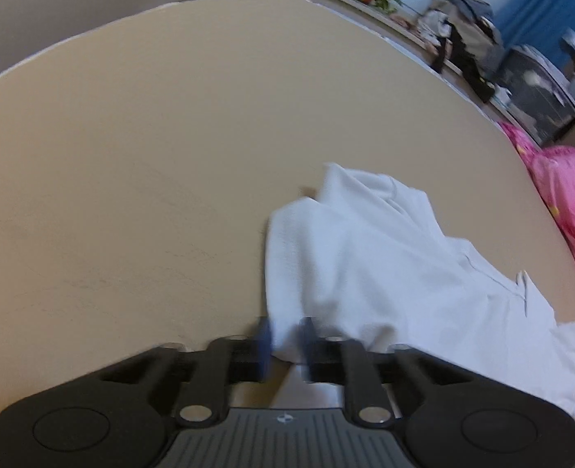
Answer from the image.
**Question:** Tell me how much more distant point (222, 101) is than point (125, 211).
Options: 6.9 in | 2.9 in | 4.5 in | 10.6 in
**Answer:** 4.5 in

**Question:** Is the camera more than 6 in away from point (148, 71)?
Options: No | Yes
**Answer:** Yes

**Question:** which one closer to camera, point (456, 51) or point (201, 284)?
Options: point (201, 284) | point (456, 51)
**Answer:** point (201, 284)

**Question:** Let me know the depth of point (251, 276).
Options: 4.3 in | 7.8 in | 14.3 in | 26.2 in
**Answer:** 7.8 in

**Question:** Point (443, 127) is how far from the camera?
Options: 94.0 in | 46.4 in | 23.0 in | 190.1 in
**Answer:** 23.0 in

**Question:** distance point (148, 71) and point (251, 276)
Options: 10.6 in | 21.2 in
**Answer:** 10.6 in

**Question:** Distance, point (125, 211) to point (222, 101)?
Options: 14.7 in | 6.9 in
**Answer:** 6.9 in

